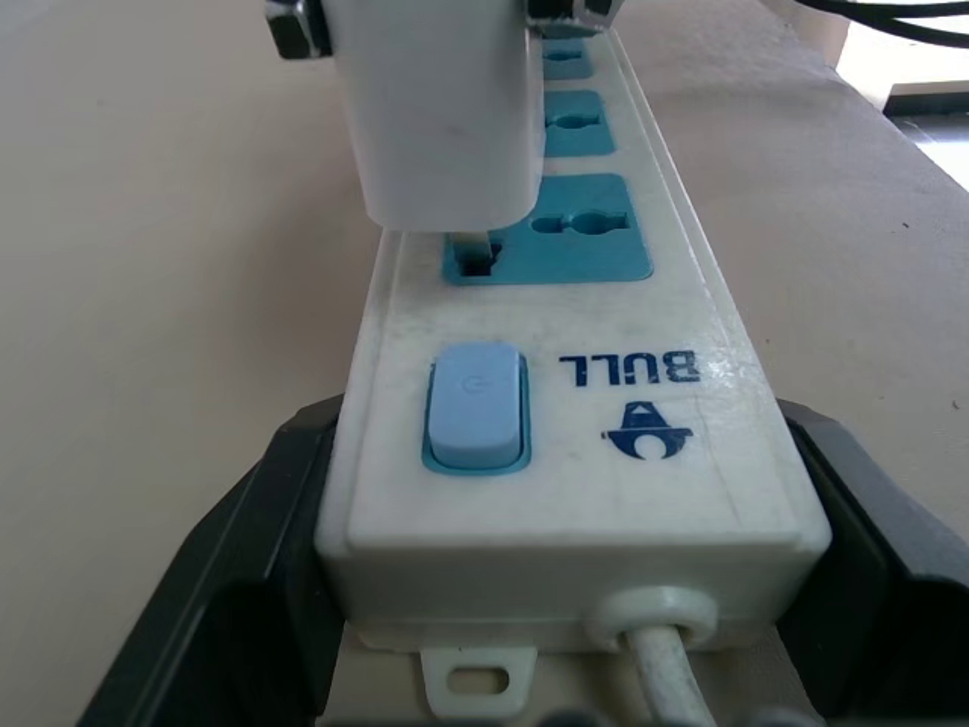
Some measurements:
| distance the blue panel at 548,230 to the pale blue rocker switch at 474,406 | 4.4 centimetres |
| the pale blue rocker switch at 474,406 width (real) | 1.1 centimetres |
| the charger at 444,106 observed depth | 6.8 centimetres |
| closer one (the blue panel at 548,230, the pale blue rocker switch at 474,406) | the pale blue rocker switch |
